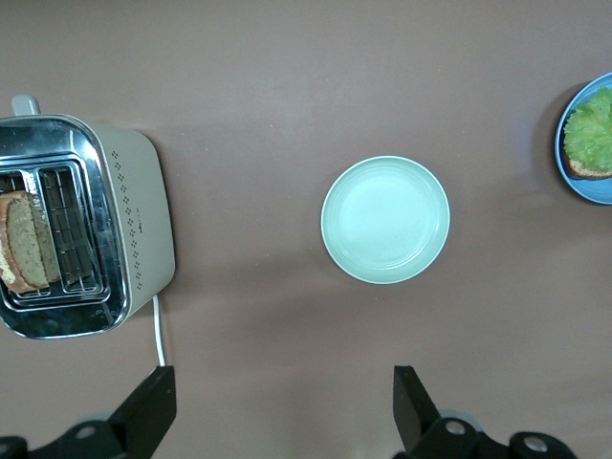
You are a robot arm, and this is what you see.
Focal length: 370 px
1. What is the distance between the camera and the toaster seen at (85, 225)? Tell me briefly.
Roughly 40.1 cm from the viewpoint.
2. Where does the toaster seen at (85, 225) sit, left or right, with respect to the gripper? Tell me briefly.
Left.
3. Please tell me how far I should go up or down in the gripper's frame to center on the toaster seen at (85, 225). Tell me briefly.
Just 5.0 cm up.
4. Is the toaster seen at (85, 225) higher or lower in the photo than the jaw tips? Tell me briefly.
In the photo, the toaster seen at (85, 225) appears higher than the jaw tips.
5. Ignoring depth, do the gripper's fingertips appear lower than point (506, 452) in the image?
No.
